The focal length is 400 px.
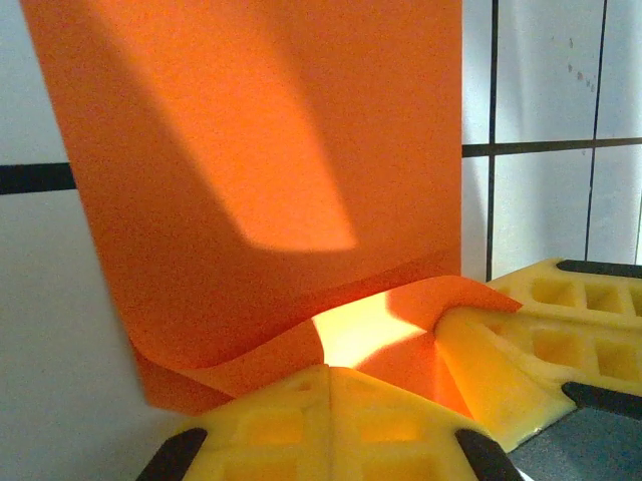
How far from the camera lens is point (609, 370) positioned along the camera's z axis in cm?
9.6

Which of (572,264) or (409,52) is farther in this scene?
(572,264)

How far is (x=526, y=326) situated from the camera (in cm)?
10.5

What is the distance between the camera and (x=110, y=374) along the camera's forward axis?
2.58 inches

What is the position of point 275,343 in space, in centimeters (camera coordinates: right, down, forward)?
(-0.9, 2.1, 8.3)

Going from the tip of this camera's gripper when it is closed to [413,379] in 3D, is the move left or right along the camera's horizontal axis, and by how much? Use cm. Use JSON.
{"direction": "right", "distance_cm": 2.6}

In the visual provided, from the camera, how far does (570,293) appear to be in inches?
4.44

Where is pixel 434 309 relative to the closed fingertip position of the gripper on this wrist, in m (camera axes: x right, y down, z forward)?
(0.032, -0.015, 0.021)

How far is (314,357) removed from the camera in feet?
0.295

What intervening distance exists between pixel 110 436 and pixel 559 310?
0.109 metres

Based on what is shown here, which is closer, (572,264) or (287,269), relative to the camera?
(287,269)

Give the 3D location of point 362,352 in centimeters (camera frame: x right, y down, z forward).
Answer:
(1.1, 2.8, 10.0)

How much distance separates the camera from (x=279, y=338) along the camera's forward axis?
0.273 ft

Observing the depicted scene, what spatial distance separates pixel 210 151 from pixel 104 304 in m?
0.031

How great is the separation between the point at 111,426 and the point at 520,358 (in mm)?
89

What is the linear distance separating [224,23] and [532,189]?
0.135 m

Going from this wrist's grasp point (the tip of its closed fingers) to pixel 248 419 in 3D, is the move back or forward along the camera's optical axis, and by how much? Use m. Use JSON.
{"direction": "back", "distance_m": 0.024}

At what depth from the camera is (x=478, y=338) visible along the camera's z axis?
105mm

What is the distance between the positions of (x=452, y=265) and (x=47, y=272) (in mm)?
105

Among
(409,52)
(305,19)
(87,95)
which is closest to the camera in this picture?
(87,95)

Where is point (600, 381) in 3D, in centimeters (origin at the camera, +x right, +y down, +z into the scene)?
(6.3, 3.1, 8.9)

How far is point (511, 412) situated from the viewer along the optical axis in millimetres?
96

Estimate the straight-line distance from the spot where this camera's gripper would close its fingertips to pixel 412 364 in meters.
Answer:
0.032

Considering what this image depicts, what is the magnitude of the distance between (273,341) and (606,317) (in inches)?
3.38

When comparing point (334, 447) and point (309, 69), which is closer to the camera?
point (334, 447)

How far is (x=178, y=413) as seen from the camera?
7.3 cm

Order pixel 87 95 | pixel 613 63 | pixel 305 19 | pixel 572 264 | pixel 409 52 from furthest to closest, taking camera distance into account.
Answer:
pixel 613 63, pixel 572 264, pixel 409 52, pixel 305 19, pixel 87 95
